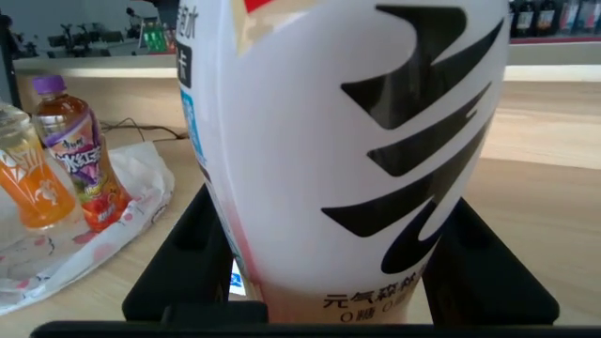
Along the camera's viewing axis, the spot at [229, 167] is 6 cm out.
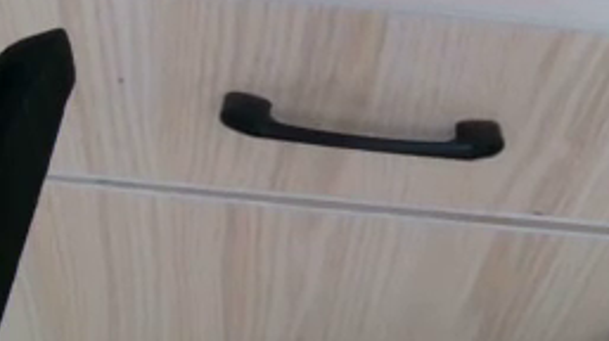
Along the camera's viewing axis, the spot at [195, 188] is 41 cm out.
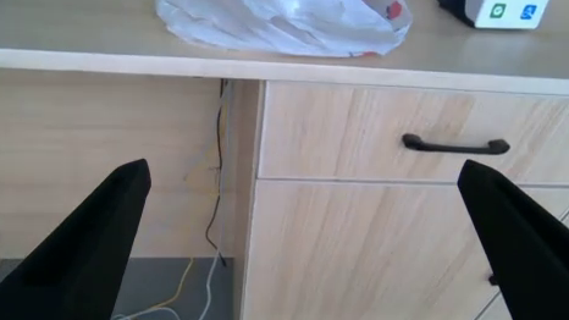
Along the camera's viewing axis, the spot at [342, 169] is 49 cm out.
